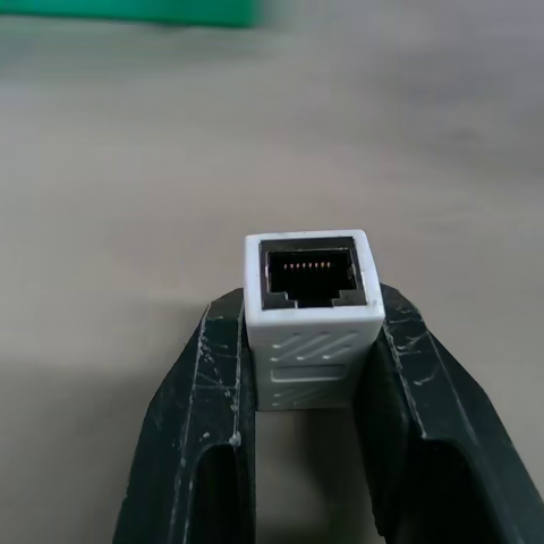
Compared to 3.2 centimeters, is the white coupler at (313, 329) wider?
No.
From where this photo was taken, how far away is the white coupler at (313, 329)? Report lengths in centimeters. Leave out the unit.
7.0
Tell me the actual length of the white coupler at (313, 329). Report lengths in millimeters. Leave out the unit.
34
